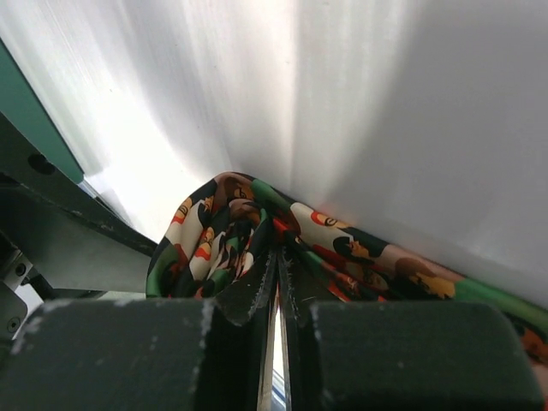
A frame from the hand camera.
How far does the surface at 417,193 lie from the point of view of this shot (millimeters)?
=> around 91 mm
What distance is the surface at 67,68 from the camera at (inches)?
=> around 10.1 in
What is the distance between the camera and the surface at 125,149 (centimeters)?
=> around 27.2 cm
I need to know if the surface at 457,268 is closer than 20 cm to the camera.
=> yes
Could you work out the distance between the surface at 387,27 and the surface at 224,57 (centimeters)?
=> around 6.4 cm
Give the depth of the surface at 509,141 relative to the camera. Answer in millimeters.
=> around 67 mm
